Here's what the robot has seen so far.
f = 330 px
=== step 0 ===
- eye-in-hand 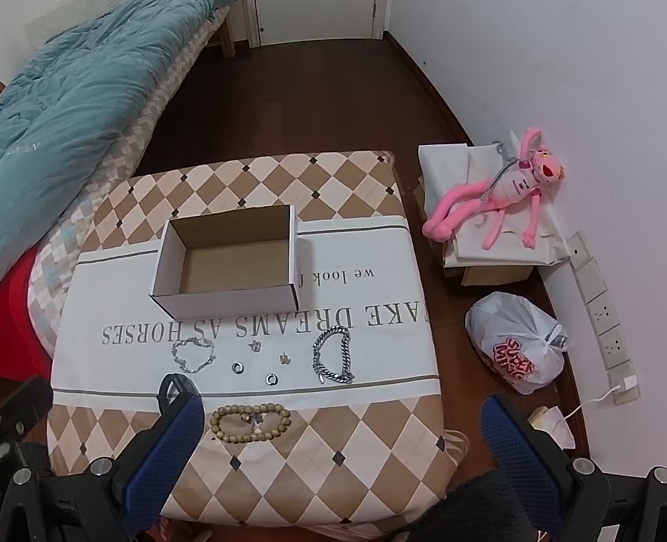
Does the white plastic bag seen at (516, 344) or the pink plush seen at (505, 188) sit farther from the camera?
The pink plush

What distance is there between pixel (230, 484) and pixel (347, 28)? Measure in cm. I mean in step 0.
Approx. 251.3 cm

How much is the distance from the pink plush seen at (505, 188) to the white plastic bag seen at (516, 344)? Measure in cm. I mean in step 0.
Approx. 41.3 cm

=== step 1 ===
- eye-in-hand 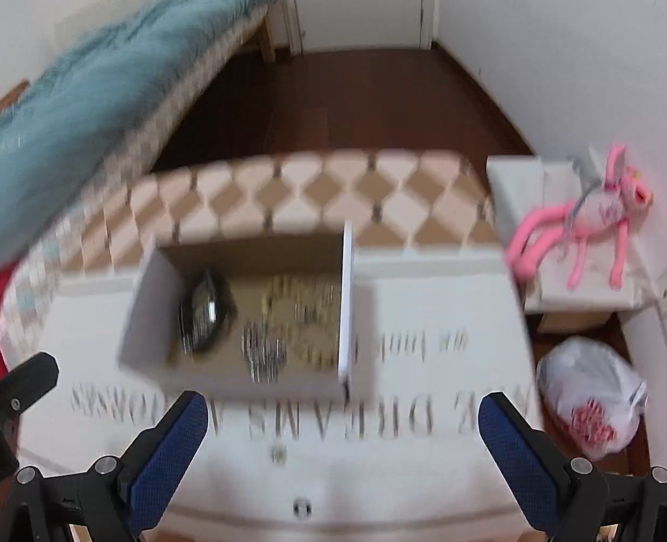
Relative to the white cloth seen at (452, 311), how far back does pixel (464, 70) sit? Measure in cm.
Approx. 114.6 cm

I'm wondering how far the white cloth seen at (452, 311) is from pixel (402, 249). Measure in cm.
Approx. 8.1 cm

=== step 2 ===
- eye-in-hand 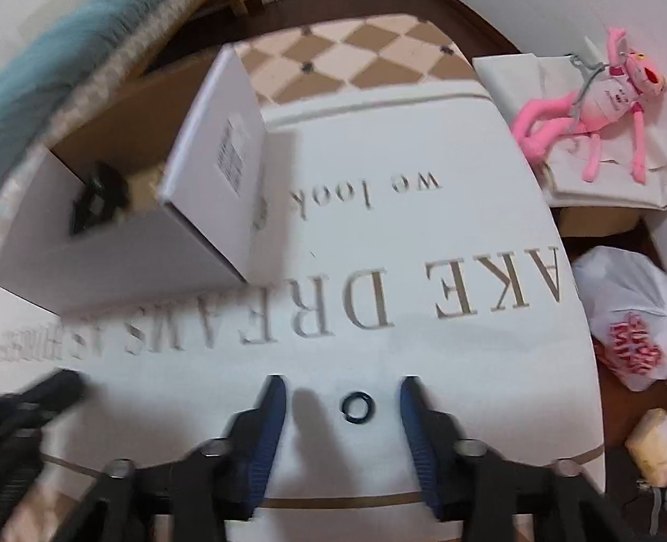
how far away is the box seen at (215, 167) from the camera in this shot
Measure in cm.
Approx. 13.3 cm

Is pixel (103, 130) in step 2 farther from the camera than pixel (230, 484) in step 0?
No

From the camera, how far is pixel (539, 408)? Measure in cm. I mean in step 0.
Approx. 68.7 cm

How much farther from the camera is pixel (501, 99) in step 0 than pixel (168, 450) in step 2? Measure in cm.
76.9 cm

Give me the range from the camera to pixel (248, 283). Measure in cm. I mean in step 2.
Approx. 16.1 cm

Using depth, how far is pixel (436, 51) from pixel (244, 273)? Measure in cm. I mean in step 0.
Approx. 149.6 cm

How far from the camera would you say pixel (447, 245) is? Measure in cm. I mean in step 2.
Approx. 15.1 cm

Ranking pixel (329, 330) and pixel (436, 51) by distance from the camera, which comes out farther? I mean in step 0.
Pixel (436, 51)

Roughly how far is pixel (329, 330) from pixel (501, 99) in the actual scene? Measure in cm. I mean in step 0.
Approx. 100.1 cm

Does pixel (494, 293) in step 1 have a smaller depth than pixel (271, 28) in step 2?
Yes

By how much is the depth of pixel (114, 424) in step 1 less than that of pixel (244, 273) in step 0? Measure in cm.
20.3 cm

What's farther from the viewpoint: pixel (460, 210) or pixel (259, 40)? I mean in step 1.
Pixel (259, 40)

